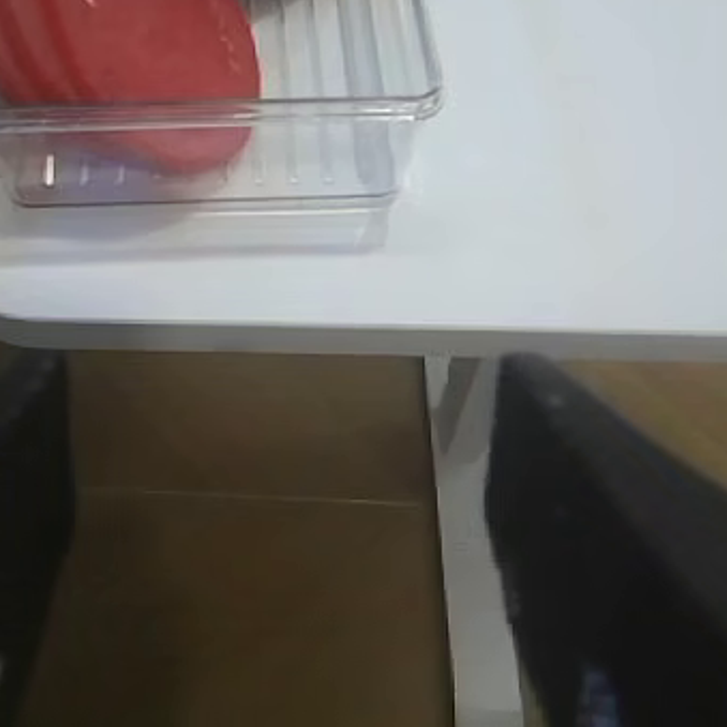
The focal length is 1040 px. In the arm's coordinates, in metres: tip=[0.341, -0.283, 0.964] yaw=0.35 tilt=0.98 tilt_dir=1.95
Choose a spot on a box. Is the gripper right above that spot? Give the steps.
Box: pixel (335, 153)
Going straight down, the gripper lands at: (296, 686)
Offset right in the picture ≈ 0.012 m
Offset up in the picture ≈ 0.159 m
Picture right, in the arm's axes = (cos(yaw), sin(yaw)) = (cos(0.35), sin(0.35)) = (0.939, 0.343)
Picture up, in the arm's axes = (-sin(yaw), cos(yaw)) = (-0.343, 0.939)
Move = offset right · picture right + offset up · picture up = 0.012 · (0.939, 0.343) + 0.159 · (-0.343, 0.939) = (-0.043, 0.153) m
New position = tip + move = (0.341, -0.283) + (-0.043, 0.153) = (0.298, -0.130) m
Distance to move = √((-0.043)² + 0.153²) = 0.159 m
Lined up (within 0.02 m)? 0.159 ≥ 0.02, so no
